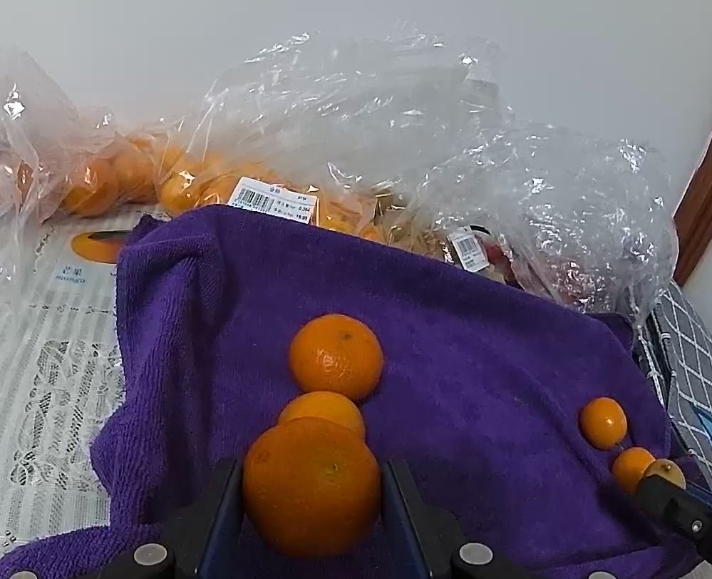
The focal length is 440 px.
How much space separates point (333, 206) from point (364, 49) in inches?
5.39

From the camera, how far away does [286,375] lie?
0.197 m

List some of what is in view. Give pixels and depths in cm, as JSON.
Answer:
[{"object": "towel", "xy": [461, 321], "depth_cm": 29.5}]

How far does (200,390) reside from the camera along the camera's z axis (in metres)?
0.161

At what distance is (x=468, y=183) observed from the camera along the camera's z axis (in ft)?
1.196

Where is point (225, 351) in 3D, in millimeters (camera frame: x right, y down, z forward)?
(-60, 28, 195)

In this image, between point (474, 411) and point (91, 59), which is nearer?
point (474, 411)

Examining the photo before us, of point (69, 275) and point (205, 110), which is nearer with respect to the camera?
point (69, 275)

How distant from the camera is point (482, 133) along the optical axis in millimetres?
374

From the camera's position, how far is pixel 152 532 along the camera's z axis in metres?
0.085

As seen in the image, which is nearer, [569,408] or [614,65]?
[569,408]

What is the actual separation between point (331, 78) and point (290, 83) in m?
0.033

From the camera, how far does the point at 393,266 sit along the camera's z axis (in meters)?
0.275

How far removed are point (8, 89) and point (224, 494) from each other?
0.741ft

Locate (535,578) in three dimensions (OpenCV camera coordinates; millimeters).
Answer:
(39, 56, 69)

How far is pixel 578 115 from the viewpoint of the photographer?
451 millimetres

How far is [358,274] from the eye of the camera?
0.880 feet

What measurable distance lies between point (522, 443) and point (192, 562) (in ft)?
0.656
